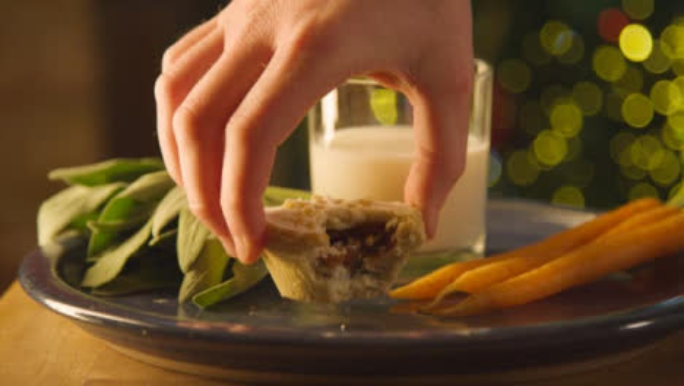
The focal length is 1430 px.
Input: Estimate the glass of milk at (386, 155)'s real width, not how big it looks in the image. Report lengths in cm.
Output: 7.6 cm
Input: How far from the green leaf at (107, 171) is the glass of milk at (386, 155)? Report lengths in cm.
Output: 12.6 cm
